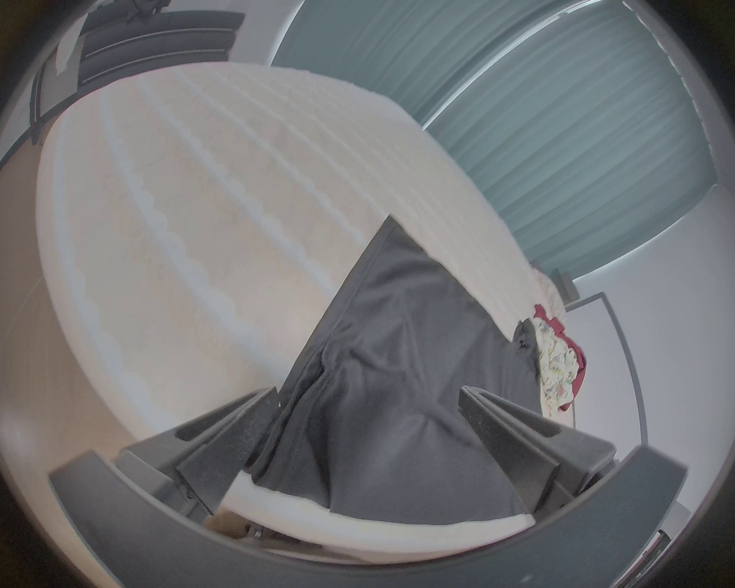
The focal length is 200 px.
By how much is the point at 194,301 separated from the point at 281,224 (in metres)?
0.100

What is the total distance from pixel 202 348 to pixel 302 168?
224mm

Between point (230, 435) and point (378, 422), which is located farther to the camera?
point (378, 422)

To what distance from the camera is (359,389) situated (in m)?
0.147

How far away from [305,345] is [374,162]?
355 millimetres

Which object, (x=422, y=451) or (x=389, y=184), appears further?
(x=389, y=184)

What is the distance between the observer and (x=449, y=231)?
398mm

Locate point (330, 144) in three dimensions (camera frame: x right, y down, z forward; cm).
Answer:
(-5.9, -24.8, 27.8)

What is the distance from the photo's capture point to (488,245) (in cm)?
56.9

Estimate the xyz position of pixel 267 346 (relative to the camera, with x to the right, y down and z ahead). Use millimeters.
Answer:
(-68, 36, 125)

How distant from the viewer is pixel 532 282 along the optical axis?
3.023ft

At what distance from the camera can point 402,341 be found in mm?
192

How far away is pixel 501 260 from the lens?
611 millimetres

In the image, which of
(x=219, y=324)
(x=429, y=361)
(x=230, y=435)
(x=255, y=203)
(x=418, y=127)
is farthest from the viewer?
(x=418, y=127)

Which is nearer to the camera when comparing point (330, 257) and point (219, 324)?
point (219, 324)

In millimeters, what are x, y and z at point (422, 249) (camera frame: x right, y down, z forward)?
(80, -65, 276)

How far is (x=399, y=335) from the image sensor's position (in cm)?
19.2

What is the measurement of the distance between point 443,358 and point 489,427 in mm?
163

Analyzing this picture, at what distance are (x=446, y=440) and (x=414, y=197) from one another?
401 millimetres

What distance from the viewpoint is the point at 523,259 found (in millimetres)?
1050

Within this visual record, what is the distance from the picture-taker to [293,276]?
0.157 m

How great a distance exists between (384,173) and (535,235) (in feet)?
5.405

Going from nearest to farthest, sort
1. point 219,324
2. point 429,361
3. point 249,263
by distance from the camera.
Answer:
point 219,324, point 249,263, point 429,361
